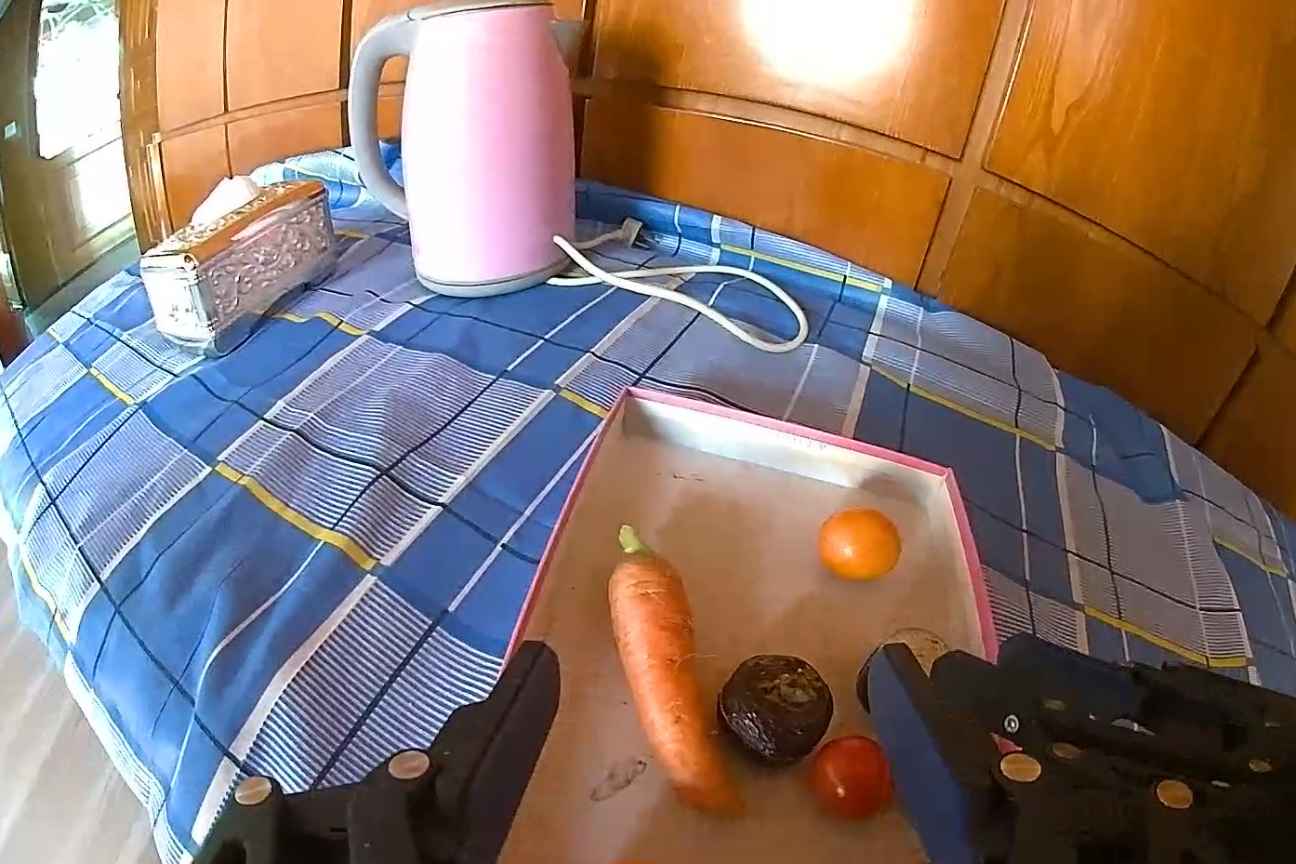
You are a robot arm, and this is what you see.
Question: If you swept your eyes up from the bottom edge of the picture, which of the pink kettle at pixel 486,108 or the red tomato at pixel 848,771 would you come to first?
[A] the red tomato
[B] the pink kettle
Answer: A

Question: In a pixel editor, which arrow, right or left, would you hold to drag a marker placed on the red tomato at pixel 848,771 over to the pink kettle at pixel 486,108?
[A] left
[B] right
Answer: A

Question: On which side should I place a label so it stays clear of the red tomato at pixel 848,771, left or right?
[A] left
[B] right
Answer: A

